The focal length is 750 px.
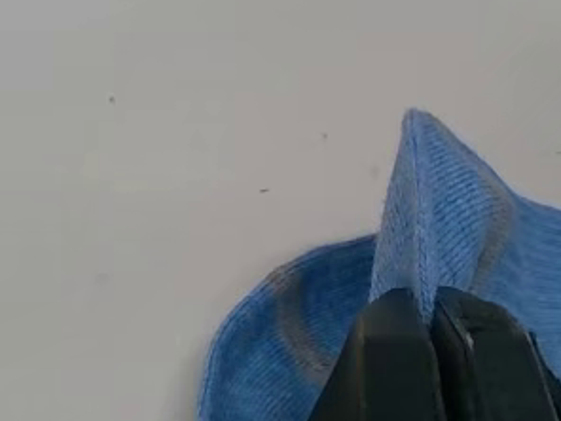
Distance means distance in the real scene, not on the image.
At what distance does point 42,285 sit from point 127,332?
0.020 meters

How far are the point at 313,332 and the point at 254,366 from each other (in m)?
0.015

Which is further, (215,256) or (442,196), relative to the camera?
(215,256)

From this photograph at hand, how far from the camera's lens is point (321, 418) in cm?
6.9

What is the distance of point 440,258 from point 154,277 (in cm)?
7.5

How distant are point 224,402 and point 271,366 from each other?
1.3 cm

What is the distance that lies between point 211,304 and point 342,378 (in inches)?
3.46

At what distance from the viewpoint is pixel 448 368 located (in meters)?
0.075

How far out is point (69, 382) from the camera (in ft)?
0.463

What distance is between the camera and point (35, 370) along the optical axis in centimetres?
14.1

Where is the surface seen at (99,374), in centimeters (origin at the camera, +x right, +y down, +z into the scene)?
(-3.3, 3.1, 14.3)

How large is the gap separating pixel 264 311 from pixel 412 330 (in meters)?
0.075

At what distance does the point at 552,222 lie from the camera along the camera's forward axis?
6.09 inches

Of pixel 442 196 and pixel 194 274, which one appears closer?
pixel 442 196

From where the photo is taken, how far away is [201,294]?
0.160 metres

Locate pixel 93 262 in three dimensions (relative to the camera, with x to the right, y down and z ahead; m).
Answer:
(-0.038, 0.011, 0.159)

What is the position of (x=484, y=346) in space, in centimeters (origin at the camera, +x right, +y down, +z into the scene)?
(2.0, 1.4, 7.4)

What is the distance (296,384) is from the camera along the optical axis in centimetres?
14.6

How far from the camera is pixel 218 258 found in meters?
0.167

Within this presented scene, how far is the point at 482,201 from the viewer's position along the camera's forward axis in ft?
0.379

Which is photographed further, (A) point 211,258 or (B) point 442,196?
(A) point 211,258
